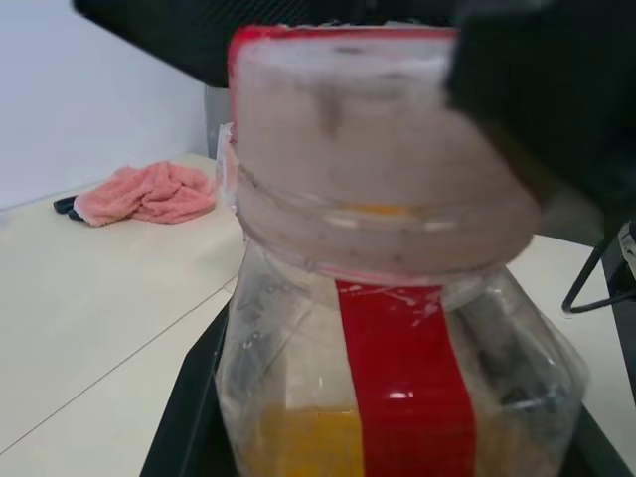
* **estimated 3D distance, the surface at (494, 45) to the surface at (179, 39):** 2.2 inches
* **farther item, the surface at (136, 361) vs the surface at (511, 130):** the surface at (136, 361)
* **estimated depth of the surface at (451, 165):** 2.7 inches
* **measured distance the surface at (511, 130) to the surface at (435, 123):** 0.5 inches
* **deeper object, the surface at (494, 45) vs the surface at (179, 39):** the surface at (179, 39)
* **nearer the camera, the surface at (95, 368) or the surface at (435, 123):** the surface at (435, 123)
